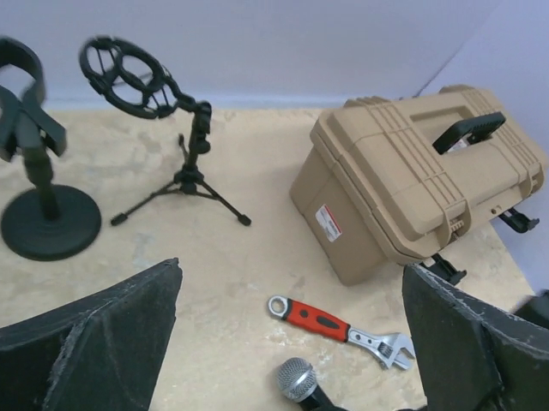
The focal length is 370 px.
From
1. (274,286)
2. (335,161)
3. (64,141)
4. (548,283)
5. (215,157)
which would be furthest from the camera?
(548,283)

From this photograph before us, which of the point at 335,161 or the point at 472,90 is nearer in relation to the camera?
the point at 335,161

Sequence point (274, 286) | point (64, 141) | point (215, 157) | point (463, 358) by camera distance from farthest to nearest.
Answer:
point (215, 157), point (274, 286), point (64, 141), point (463, 358)

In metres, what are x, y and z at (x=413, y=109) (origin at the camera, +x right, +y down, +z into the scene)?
(0.218, -0.151, 0.559)

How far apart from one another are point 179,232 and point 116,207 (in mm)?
95

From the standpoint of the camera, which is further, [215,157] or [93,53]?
[215,157]

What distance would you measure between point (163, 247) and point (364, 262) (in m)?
0.293

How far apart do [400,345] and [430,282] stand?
1.702ft

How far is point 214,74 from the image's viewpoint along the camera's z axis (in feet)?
2.272

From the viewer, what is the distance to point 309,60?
739 mm

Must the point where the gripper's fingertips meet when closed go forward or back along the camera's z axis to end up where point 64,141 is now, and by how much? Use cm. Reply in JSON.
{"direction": "forward", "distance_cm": 19.8}

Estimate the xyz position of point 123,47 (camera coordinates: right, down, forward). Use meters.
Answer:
(-0.151, -0.161, 0.390)

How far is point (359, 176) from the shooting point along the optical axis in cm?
48.1

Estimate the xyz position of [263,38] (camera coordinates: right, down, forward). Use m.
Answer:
(-0.017, -0.294, 0.657)

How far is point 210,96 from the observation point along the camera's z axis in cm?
73.8

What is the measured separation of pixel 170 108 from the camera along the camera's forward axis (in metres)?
0.410

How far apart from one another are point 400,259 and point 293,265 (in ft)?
0.623

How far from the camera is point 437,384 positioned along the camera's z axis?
102 mm

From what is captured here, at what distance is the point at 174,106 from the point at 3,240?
0.279 metres

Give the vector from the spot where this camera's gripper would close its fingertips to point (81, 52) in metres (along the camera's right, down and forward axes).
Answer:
(-0.189, -0.171, 0.221)

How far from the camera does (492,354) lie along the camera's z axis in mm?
71

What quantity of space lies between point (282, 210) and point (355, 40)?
382 mm

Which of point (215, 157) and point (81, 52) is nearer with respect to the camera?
point (81, 52)

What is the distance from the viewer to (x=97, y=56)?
39.3cm

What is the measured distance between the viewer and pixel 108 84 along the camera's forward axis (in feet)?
1.215

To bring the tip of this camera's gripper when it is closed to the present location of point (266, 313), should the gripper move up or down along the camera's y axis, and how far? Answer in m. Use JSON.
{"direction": "down", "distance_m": 0.133}

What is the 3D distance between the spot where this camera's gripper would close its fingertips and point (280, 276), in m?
0.442
